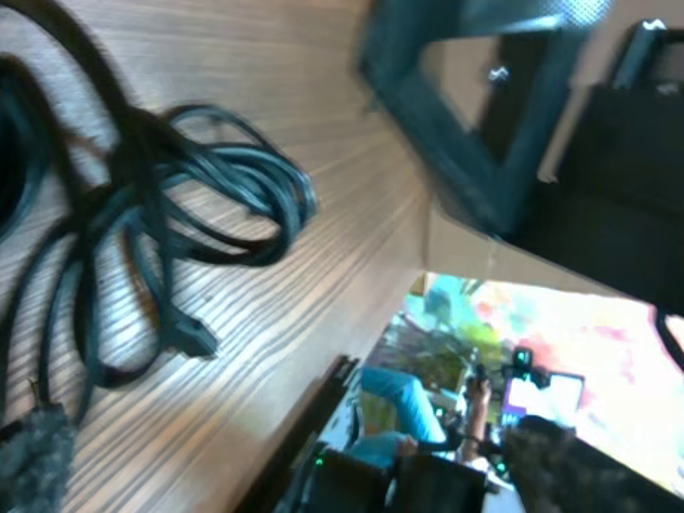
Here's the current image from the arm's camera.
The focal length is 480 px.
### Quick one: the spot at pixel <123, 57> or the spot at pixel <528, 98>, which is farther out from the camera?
spot at pixel <123, 57>

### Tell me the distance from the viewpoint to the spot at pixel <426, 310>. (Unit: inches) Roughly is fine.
101

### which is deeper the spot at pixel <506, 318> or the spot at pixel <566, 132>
spot at pixel <506, 318>

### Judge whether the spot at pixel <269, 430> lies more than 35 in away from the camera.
No.

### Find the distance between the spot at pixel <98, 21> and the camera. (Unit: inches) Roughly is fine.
7

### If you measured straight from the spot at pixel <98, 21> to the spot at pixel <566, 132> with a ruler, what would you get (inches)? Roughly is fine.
7

